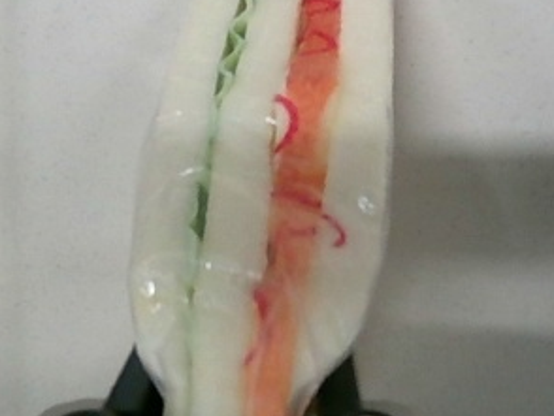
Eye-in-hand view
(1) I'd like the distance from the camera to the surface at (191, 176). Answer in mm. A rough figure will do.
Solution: About 153 mm.
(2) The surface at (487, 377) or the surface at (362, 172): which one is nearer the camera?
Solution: The surface at (362, 172).
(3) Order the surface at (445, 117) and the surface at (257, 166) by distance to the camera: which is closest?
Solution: The surface at (257, 166).
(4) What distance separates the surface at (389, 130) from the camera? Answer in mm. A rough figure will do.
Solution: About 158 mm.
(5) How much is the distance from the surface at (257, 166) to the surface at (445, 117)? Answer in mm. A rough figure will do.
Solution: About 68 mm.
